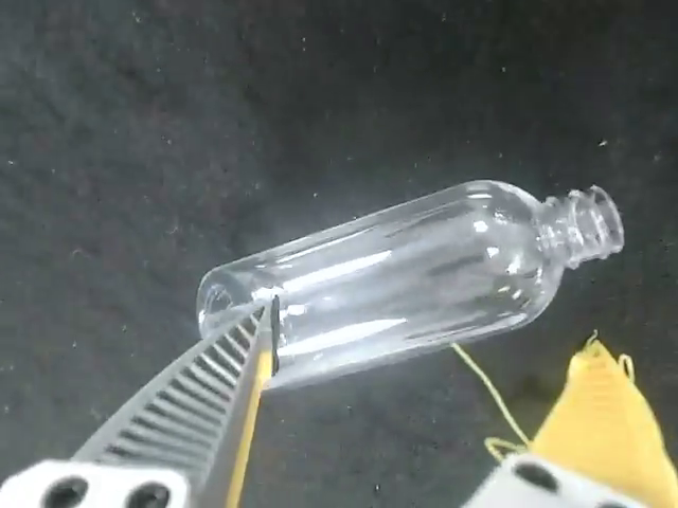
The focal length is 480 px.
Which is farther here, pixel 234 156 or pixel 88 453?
pixel 234 156

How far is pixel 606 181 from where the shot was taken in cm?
14.1

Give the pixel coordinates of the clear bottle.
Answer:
(403, 271)

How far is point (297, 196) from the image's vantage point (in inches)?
6.12

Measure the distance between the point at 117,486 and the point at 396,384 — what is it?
0.122 metres

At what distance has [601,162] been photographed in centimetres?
13.9

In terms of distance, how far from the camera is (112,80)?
0.149 meters

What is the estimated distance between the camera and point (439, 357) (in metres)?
0.171

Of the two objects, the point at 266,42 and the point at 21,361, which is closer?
the point at 266,42

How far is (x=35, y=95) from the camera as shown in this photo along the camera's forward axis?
0.154 meters

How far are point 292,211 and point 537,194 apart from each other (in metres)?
0.075

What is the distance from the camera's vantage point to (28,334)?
19.3 cm

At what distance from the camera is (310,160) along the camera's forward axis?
0.150 meters

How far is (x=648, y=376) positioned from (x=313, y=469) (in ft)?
0.425

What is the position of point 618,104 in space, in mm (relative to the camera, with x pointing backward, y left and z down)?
(-132, -80, -40)

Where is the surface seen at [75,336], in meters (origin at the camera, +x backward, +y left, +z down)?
(-0.190, 0.098, 0.034)

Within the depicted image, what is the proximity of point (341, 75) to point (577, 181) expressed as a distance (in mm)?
76

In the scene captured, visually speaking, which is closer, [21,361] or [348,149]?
[348,149]
